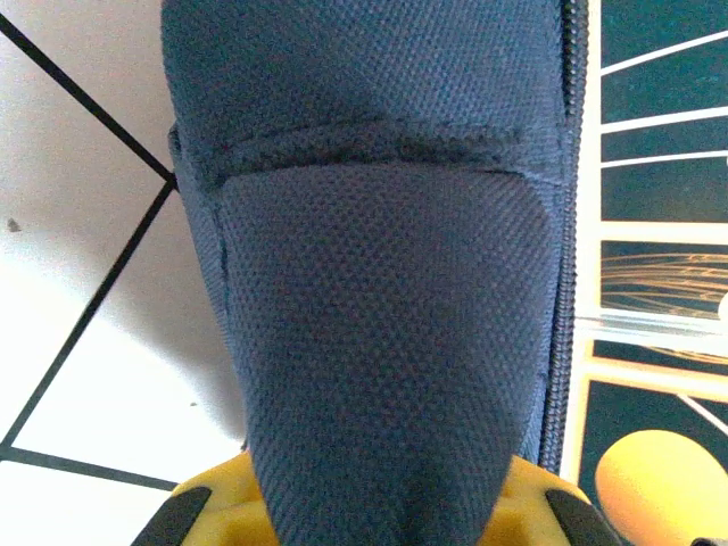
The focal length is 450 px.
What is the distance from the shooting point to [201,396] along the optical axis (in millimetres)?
186

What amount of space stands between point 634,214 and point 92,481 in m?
0.627

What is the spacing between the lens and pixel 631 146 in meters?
0.484

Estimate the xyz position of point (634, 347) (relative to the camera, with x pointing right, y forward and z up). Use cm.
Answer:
(47.5, 77.9, -12.5)

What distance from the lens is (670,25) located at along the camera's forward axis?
14.68 inches

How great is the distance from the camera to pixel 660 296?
0.706 meters

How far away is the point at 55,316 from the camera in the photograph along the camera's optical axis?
135 millimetres

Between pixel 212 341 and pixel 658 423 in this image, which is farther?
pixel 658 423

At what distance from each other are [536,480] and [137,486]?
15.2 centimetres

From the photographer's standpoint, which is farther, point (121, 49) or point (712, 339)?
point (712, 339)

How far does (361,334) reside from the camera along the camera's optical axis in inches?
2.05

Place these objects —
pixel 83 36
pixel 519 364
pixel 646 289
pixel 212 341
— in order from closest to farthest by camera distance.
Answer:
pixel 519 364 < pixel 83 36 < pixel 212 341 < pixel 646 289

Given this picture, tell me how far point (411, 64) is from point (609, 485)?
0.816 metres

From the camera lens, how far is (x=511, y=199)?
0.187 ft

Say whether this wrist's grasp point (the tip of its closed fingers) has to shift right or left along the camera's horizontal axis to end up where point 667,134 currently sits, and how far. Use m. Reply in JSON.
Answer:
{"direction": "right", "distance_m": 0.314}

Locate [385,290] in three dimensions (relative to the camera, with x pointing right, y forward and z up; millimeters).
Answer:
(3, 53, -2)

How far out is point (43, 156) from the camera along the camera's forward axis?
130mm

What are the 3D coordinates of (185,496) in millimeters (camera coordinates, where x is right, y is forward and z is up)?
(-24, 62, -31)

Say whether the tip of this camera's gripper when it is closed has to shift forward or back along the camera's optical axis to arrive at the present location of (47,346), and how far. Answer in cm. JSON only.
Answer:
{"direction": "forward", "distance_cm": 4.0}

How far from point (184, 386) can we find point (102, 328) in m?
0.043

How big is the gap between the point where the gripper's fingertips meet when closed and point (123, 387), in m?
0.105

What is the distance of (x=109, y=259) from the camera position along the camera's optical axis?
0.487 ft

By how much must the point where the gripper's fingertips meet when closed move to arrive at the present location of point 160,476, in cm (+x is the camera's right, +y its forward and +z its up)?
(-7.8, 7.7, -4.3)

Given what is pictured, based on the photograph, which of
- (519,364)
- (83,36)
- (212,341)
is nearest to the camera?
(519,364)

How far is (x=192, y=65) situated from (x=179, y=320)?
0.128 meters

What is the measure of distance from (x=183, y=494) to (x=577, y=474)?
0.800 meters

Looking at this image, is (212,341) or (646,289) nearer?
(212,341)
